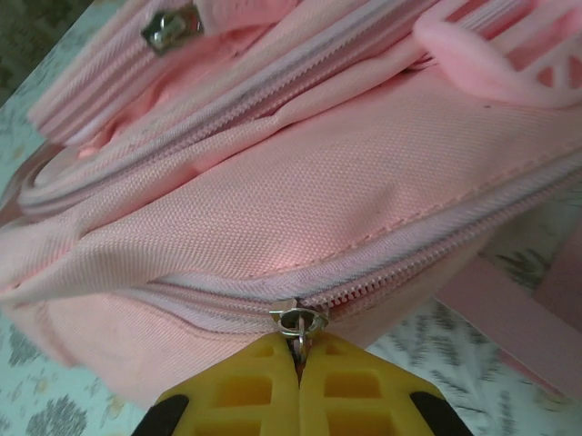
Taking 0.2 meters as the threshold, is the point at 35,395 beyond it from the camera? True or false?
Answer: True
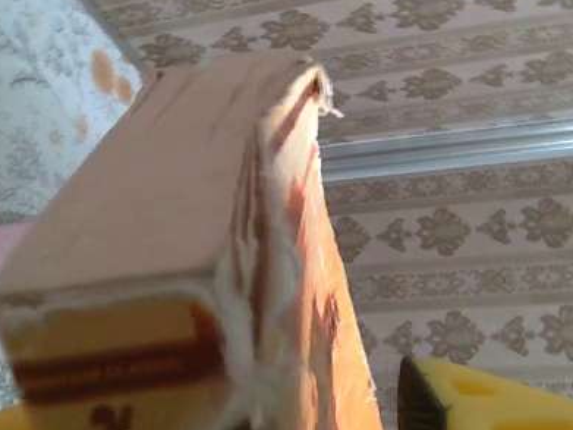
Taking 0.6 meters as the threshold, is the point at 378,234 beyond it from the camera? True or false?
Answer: True
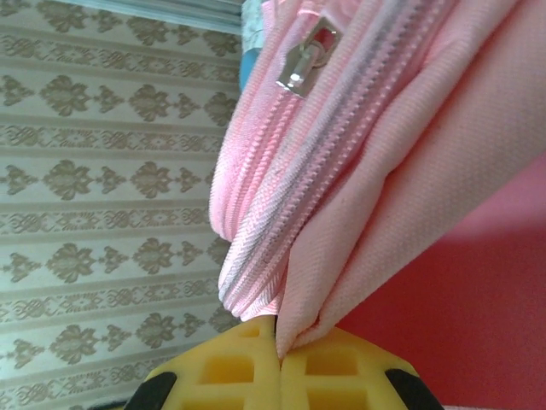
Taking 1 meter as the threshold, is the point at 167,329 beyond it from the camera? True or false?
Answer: False
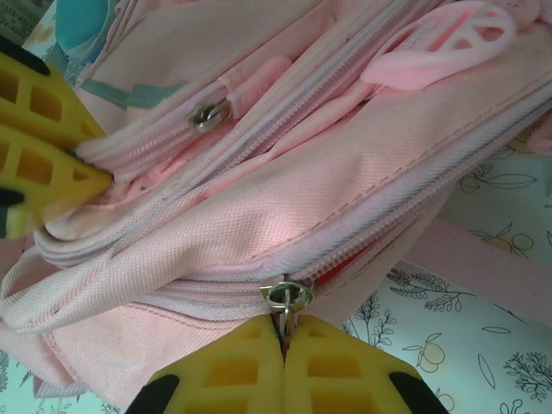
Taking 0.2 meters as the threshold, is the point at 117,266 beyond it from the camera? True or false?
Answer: False
